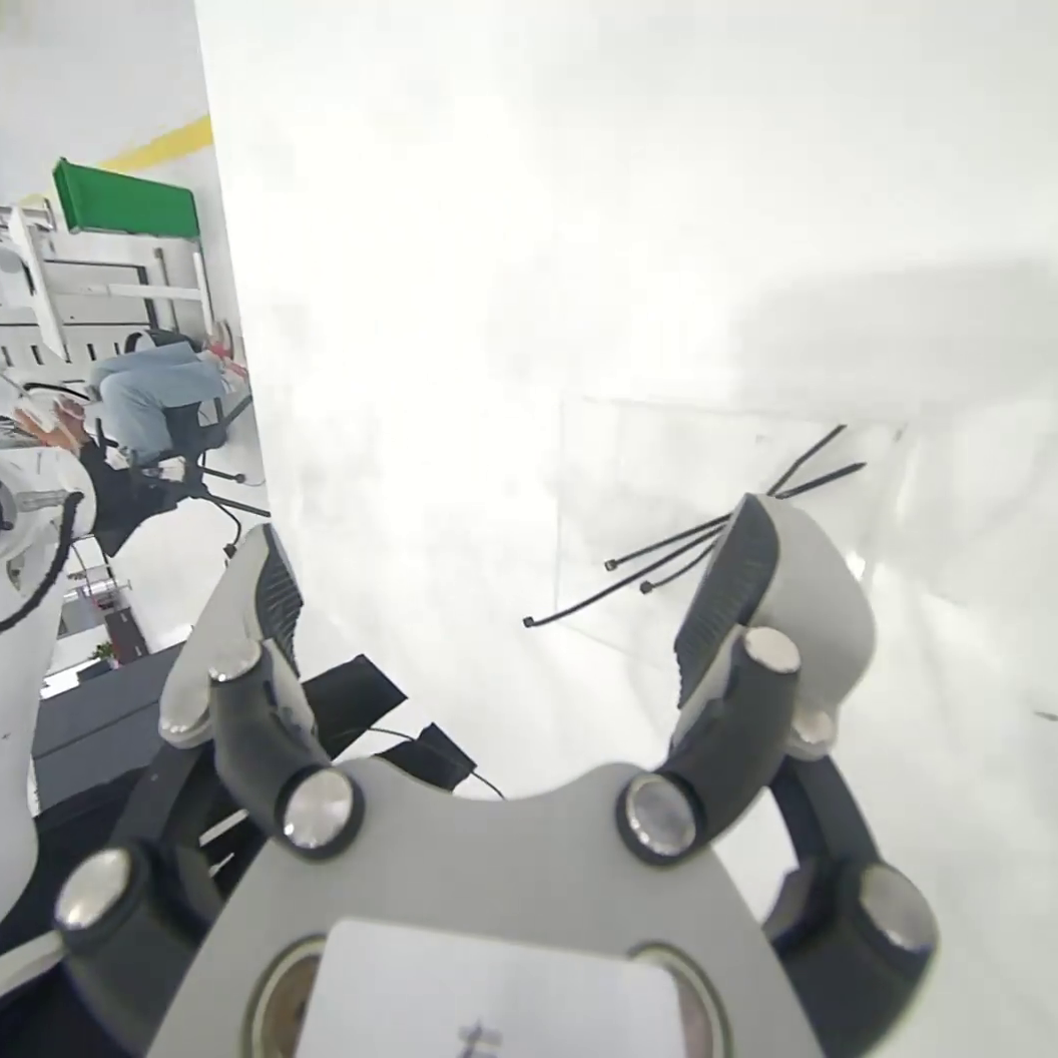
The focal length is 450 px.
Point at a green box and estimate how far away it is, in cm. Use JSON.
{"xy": [124, 200], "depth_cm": 188.0}
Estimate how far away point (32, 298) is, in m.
2.04
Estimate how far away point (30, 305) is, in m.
2.12
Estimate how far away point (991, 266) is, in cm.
10.7
